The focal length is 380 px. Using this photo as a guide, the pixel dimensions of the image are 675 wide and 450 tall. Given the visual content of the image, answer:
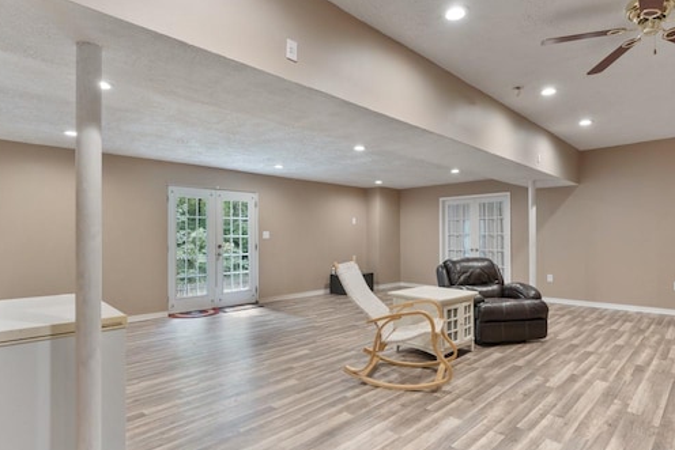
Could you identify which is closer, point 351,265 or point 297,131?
point 351,265

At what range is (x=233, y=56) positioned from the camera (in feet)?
6.90

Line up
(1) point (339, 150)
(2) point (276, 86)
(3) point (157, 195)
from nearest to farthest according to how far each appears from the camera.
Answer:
(2) point (276, 86)
(1) point (339, 150)
(3) point (157, 195)

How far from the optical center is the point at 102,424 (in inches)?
80.6

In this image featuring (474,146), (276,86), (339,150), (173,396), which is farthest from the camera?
(339,150)

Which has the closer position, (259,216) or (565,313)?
(565,313)

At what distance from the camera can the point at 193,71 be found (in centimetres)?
227

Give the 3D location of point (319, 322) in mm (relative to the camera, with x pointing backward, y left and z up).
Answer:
(-5411, 243, -1412)

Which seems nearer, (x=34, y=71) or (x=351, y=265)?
(x=34, y=71)

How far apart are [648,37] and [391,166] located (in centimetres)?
392

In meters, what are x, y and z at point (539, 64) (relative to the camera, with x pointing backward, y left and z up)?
(-3.18, -1.76, 1.39)

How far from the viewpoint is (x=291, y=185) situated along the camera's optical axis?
7816 millimetres

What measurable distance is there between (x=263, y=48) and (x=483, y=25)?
1.58 metres

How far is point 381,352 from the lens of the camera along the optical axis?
152 inches

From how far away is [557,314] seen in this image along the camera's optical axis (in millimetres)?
5494

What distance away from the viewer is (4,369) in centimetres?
185

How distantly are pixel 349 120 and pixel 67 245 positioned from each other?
4452 mm

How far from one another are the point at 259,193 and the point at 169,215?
1647mm

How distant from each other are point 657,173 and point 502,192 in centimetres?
254

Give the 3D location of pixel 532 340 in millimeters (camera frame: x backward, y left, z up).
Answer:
(-4123, -2260, -1338)

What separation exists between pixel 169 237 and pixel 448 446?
5386 millimetres

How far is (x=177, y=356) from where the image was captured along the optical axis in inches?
158

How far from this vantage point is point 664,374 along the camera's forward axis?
3.02 m
